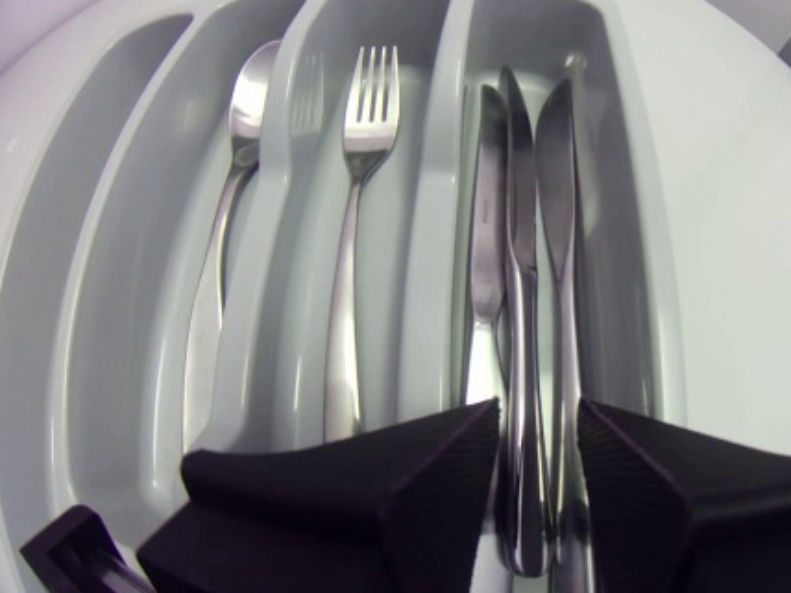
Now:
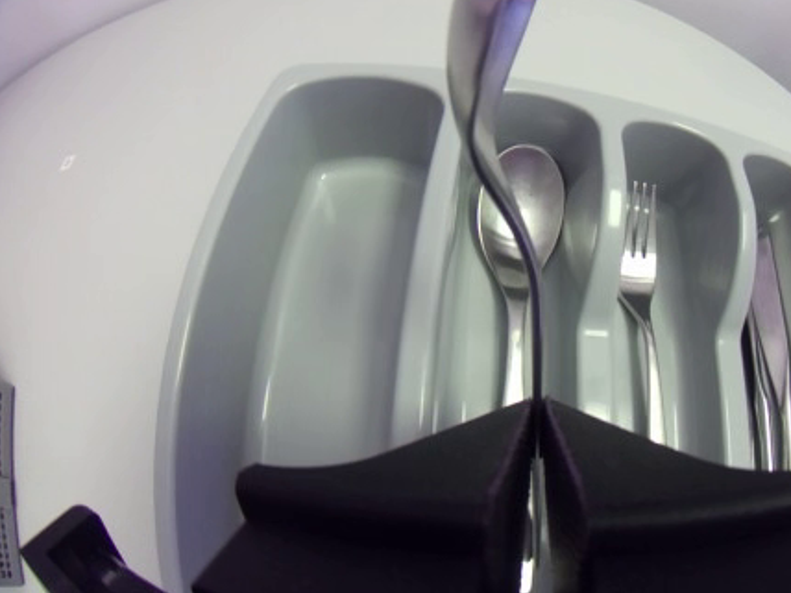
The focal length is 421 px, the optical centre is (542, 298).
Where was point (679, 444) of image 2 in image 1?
[381, 314]
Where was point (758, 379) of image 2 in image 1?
[511, 239]
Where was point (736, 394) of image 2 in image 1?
[436, 244]
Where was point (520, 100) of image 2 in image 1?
[259, 0]
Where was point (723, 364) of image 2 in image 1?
[421, 205]
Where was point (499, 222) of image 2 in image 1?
[237, 105]
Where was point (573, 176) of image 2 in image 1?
hidden
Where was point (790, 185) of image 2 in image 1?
[573, 20]
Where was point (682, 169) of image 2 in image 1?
[420, 22]
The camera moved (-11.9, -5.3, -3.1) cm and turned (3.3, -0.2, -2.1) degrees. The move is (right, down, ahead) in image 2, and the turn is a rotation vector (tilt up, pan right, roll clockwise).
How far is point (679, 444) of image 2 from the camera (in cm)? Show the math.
Match in image 1: (381, 314)
Lens distortion: too large to triangulate
Depth by eye: about 17.4 cm
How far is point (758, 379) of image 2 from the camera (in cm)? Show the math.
Match in image 1: (511, 239)
Lens distortion: too large to triangulate
Depth by eye: about 19.3 cm
